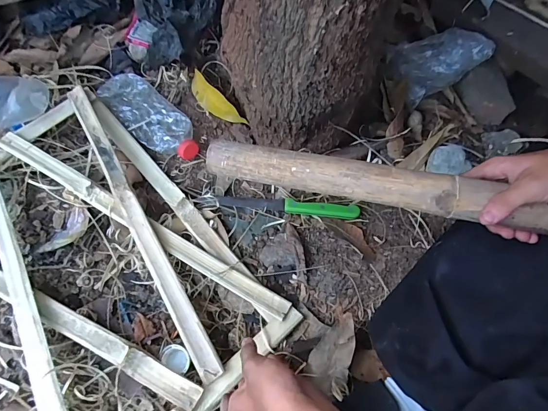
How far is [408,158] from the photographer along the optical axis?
602 millimetres

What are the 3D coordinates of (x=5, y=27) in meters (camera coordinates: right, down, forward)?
(-0.547, -0.362, 0.745)

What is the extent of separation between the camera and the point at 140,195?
1.869 ft

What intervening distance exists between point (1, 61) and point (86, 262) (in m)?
0.48

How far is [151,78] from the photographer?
2.220 feet

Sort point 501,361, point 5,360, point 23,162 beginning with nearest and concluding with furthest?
point 501,361
point 5,360
point 23,162

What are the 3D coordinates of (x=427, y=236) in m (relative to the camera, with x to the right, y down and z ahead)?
(0.236, 0.048, 0.550)

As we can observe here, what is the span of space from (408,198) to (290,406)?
0.745 ft

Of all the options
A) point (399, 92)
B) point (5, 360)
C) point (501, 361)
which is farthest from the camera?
point (399, 92)

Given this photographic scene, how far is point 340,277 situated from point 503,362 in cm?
21.8

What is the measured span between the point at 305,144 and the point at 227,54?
0.556 ft

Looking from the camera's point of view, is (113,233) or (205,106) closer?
(113,233)

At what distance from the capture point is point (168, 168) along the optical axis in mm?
593

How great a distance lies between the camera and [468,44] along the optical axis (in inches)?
25.55

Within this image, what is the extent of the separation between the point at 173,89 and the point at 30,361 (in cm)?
46.2

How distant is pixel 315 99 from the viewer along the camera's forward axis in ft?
1.56

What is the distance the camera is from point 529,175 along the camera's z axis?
328 millimetres

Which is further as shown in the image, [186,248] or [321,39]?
[186,248]

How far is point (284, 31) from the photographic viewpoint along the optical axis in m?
0.40

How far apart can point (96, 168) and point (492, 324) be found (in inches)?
22.98

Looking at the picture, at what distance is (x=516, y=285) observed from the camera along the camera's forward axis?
1.205ft

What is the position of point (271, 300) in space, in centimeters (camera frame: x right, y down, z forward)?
(-0.3, 13.0, 49.7)
